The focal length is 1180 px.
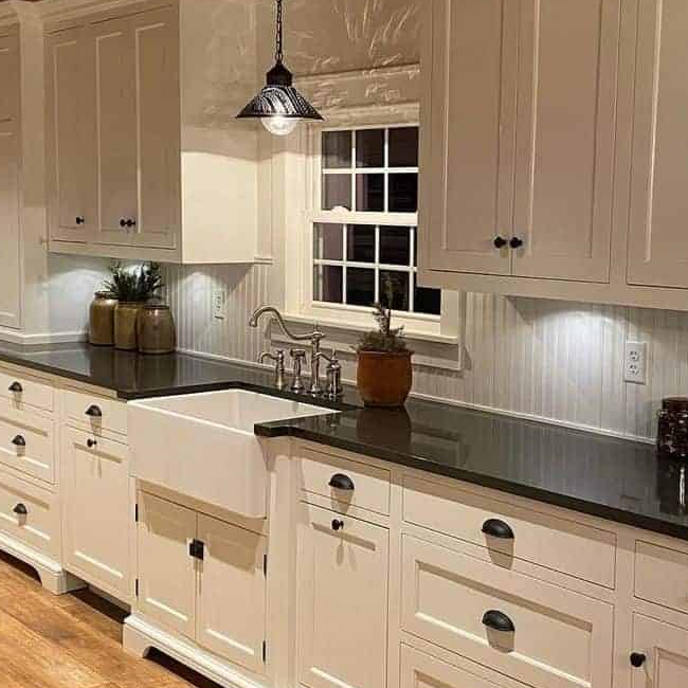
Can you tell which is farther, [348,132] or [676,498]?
[348,132]

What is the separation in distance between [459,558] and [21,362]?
260 cm

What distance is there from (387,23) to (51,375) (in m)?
1.92

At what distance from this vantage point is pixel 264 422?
387 centimetres

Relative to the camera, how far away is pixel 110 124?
16.0 feet

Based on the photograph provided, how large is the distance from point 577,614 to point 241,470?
1.22m

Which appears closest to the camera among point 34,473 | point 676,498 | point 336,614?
point 676,498

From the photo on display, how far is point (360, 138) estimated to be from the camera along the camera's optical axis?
425cm

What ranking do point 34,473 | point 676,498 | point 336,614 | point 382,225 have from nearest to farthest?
point 676,498 → point 336,614 → point 382,225 → point 34,473

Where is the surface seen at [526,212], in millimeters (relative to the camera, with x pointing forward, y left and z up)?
(3082, -480, 346)

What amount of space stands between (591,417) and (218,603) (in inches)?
52.2

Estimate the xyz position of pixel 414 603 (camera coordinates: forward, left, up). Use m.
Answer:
(3.08, -0.18, -0.68)

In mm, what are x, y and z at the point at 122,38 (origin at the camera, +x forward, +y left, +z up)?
(4732, 871, 1205)

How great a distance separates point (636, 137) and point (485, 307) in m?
1.02

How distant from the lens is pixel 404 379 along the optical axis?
12.2 ft

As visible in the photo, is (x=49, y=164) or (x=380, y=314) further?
(x=49, y=164)

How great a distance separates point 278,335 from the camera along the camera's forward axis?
15.1 feet

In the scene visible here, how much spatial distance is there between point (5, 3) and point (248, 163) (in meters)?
1.47

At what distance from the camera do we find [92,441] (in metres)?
4.47

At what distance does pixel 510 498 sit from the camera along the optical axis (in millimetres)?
2772

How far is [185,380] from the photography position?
4.40 metres

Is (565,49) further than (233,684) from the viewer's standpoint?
No

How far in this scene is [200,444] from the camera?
12.1ft
